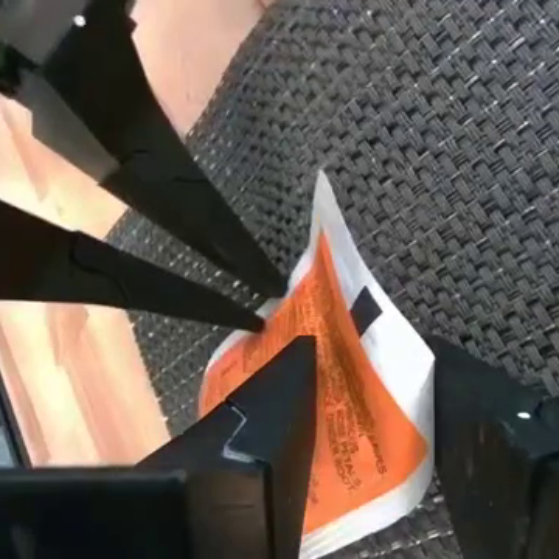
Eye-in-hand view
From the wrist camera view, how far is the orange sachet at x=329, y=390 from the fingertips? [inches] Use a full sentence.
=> Measured from the fingertips, the orange sachet at x=329, y=390 is 0.5 in away.
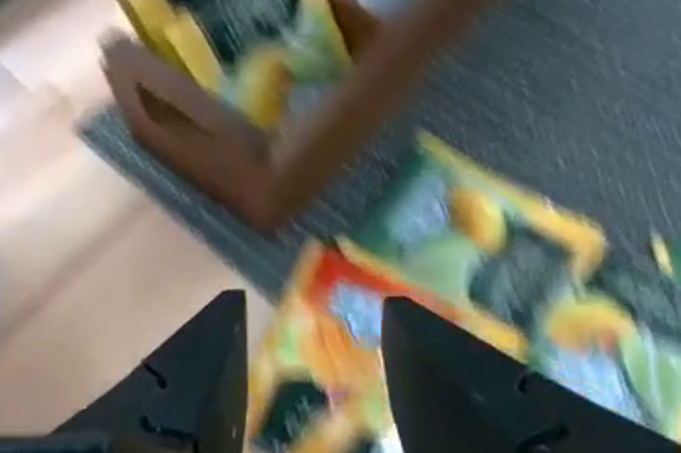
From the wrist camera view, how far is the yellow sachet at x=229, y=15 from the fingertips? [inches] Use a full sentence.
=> Measured from the fingertips, the yellow sachet at x=229, y=15 is 5.0 in away.
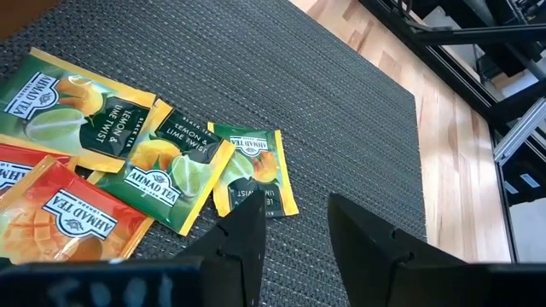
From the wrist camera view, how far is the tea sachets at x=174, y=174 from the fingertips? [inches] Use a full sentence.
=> Measured from the fingertips, the tea sachets at x=174, y=174 is 4.1 in away.
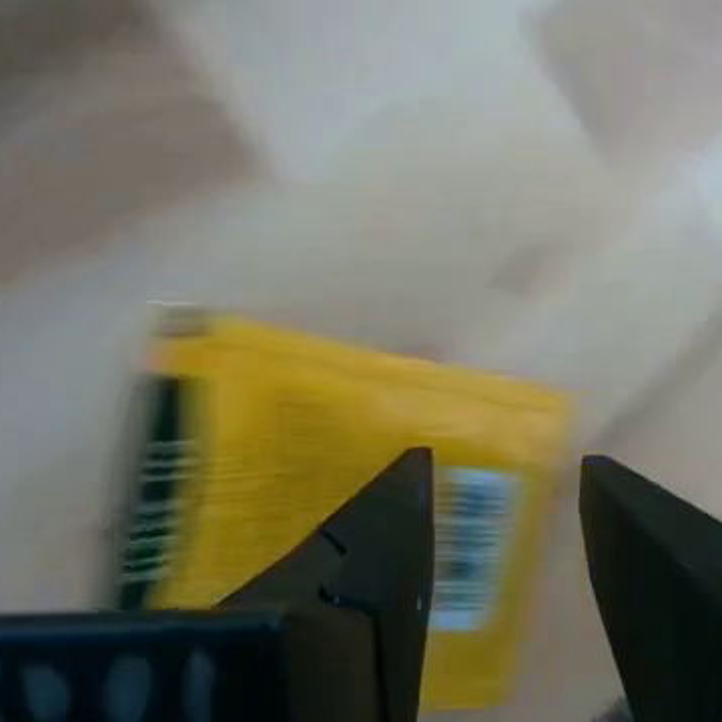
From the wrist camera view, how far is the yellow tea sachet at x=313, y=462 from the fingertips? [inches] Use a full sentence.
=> Measured from the fingertips, the yellow tea sachet at x=313, y=462 is 1.3 in away.
